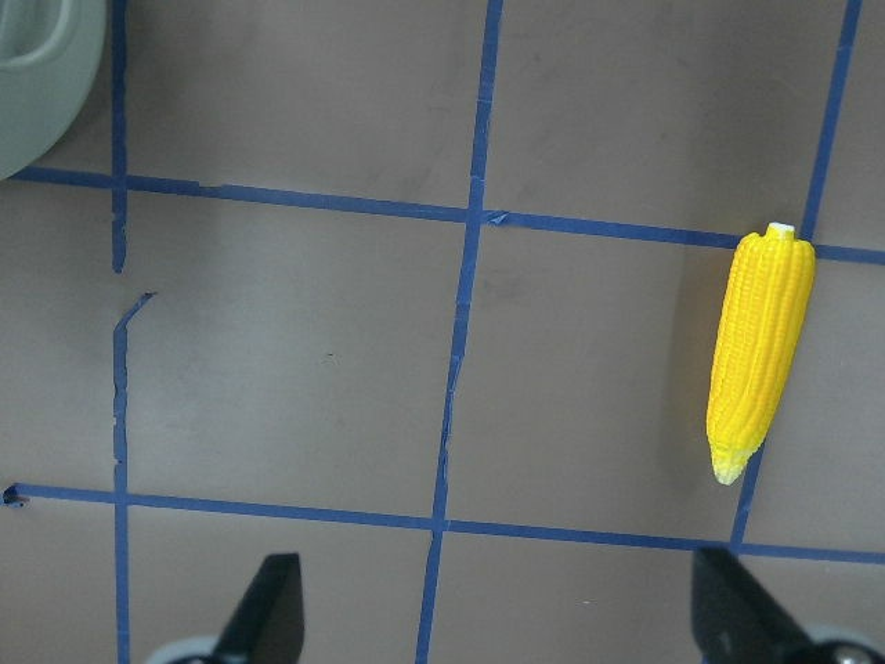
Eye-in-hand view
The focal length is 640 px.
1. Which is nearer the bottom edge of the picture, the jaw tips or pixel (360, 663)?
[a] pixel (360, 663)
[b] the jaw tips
[a] pixel (360, 663)
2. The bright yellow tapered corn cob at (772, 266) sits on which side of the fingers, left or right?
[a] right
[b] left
[a] right
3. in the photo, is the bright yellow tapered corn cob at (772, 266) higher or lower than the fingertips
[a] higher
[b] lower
[a] higher
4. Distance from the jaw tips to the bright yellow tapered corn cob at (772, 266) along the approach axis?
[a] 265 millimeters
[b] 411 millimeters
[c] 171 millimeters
[a] 265 millimeters
